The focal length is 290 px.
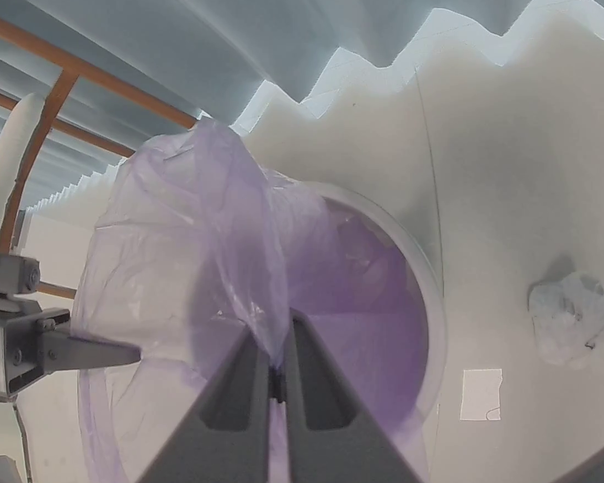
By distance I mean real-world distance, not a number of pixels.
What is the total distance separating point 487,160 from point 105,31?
1.992 ft

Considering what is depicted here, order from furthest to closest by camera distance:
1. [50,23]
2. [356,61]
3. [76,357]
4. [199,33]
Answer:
[356,61] → [199,33] → [50,23] → [76,357]

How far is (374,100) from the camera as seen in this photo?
1.460ft

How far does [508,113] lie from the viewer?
1.065 ft

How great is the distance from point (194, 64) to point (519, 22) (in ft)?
1.91

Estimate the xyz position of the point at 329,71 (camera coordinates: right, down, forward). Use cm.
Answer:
(6.0, -33.4, 50.4)

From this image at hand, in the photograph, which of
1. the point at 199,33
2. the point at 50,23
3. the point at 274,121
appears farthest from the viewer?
the point at 274,121

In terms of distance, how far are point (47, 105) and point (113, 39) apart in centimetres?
15.4

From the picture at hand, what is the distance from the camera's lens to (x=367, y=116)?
0.45 m

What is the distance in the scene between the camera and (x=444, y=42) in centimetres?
37.9

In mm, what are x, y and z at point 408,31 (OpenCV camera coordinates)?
(177, -319, 358)

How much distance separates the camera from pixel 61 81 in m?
0.31

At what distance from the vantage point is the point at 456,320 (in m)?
0.35

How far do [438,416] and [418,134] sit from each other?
1.303 feet

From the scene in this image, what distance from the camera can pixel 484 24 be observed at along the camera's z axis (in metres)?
0.32

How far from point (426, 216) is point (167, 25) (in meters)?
0.52

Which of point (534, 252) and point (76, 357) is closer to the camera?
point (76, 357)

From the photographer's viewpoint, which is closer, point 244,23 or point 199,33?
point 244,23

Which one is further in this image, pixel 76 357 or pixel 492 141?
pixel 492 141

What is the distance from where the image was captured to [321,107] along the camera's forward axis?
506 millimetres

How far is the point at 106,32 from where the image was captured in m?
0.31

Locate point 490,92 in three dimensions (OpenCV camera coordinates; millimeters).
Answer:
(283, -201, 338)

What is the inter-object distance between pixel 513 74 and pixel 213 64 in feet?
1.74
